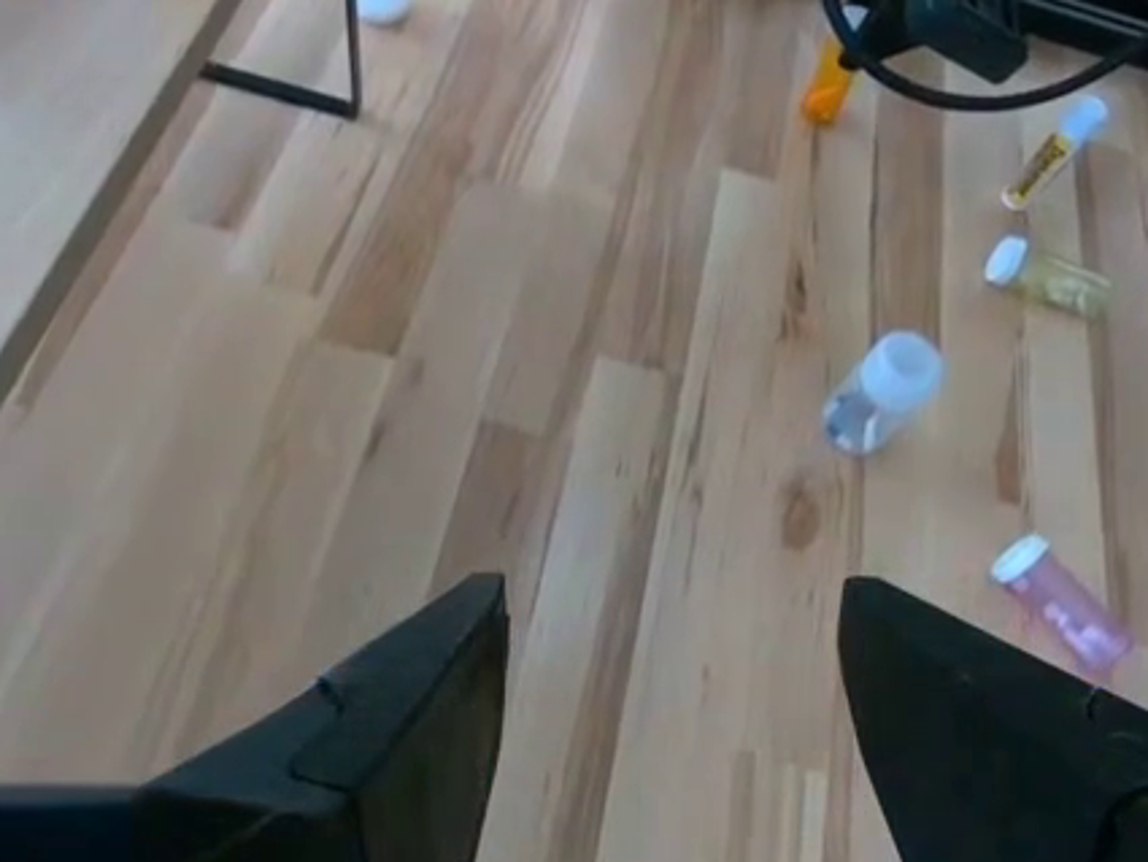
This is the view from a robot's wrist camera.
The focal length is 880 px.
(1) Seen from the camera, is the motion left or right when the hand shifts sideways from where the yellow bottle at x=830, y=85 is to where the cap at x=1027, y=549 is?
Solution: right
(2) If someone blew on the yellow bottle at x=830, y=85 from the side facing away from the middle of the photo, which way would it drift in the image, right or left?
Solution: left
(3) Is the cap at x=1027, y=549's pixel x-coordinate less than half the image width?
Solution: no
